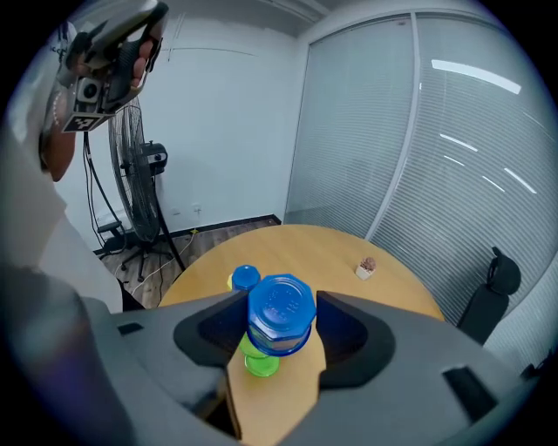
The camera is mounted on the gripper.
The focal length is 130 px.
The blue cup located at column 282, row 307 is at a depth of 9.1 centimeters.
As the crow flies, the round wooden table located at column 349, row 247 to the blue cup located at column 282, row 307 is 58.3 centimeters.
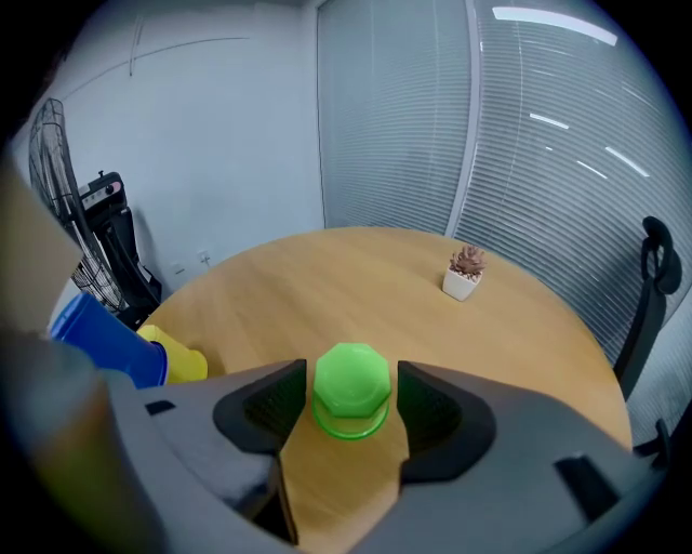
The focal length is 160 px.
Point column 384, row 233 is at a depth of 46.0 centimeters.
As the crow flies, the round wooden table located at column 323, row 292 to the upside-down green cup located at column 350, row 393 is 19.1 centimeters.
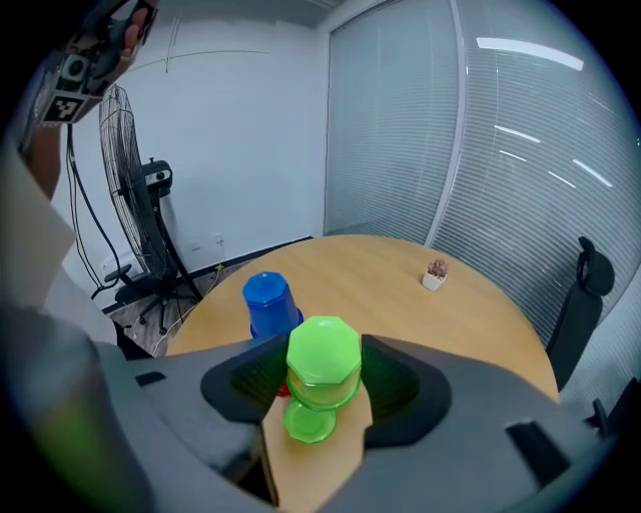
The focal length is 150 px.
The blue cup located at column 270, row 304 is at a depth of 14.2 centimeters.
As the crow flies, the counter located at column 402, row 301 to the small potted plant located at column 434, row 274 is 12.1 centimeters.
